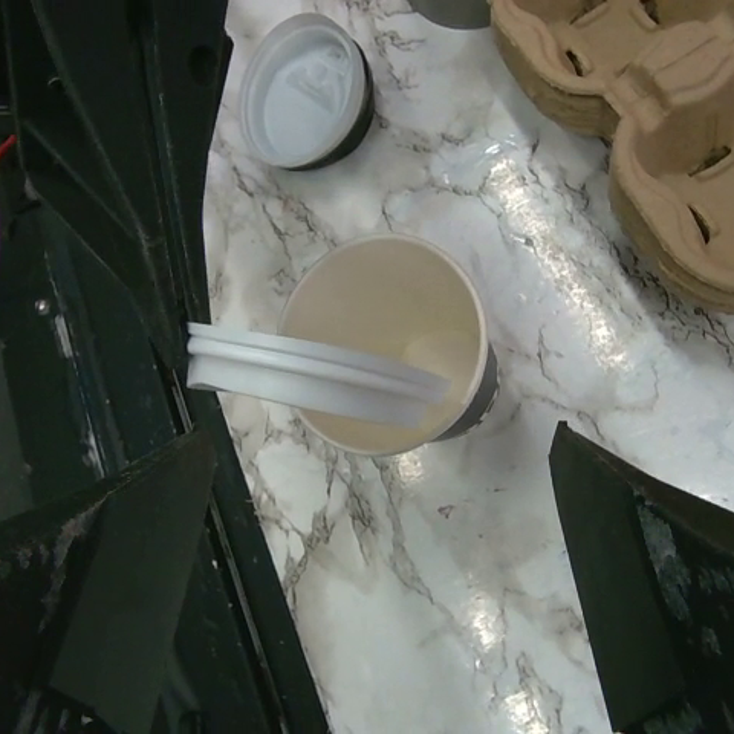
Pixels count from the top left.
Does the TCP fall short of the round white plastic lid seen at [302, 90] after 24 cm along its heading? Answer in JSON.
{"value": true}
Is the round white plastic lid seen at [302, 90] positioned to the left or right of the gripper in this frame? Answer in JSON.
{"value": "left"}
